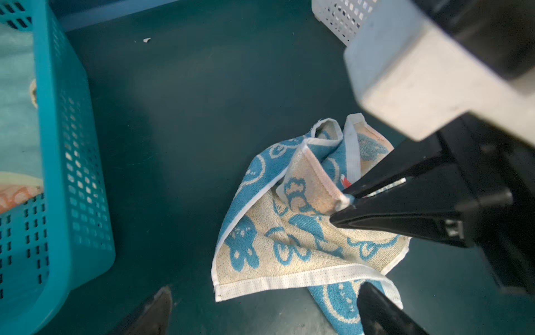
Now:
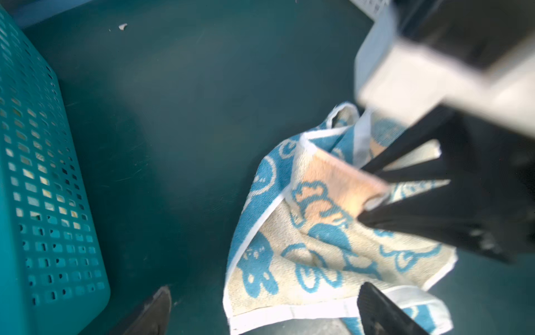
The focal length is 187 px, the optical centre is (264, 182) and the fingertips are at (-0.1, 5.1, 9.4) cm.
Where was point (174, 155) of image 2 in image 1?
[180, 148]
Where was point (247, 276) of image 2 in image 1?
[233, 253]
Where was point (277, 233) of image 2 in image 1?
[262, 218]
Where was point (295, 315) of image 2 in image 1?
[271, 285]
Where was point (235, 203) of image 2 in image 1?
[228, 192]
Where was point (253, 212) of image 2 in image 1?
[243, 198]
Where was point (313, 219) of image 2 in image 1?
[293, 211]
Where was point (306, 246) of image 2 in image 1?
[285, 230]
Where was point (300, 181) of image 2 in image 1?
[291, 176]
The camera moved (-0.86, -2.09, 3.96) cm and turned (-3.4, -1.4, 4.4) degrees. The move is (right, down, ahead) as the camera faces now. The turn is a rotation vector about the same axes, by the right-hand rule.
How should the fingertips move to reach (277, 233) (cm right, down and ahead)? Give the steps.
In image 1: (262, 218)
Lens distortion: small
Corrected for the turn = (262, 218) rotated by (3.4, 1.4, -4.4) degrees = (269, 206)
Parallax in y = 206 - 233 = -27 px
Pixels from centre = 206 - 182 = 24 px
Depth = (focal length * move down - pixels from centre * move ahead) / parallax = (187 * (-2.09) - 24 * 3.96) / (-27) = (-390.83 - 95.04) / (-27) = -485.87 / (-27) = 18.0 cm
Right of the camera ~ 1.3 cm
Down from the camera ~ 4.5 cm
From the fingertips = (right, down, depth) - fingertips = (1.3, 4.5, 18.0) - (-0.1, 5.1, 9.4) = (1.4, -0.6, 8.6) cm
Between the fingers? no
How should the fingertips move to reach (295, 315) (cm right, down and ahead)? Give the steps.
In image 1: (271, 285)
Lens distortion: small
Corrected for the turn = (271, 285) rotated by (3.4, 1.4, -4.4) degrees = (283, 270)
Parallax in y = 270 - 315 = -45 px
Pixels from centre = 270 - 182 = 88 px
Depth = (focal length * move down - pixels from centre * move ahead) / parallax = (187 * (-2.09) - 88 * 3.96) / (-45) = (-390.83 - 348.48) / (-45) = -739.31 / (-45) = 16.4 cm
Right of the camera ~ 2.8 cm
Down from the camera ~ 10.8 cm
From the fingertips = (right, down, depth) - fingertips = (2.8, 10.8, 16.4) - (-0.1, 5.1, 9.4) = (2.9, 5.7, 7.0) cm
Between the fingers? no
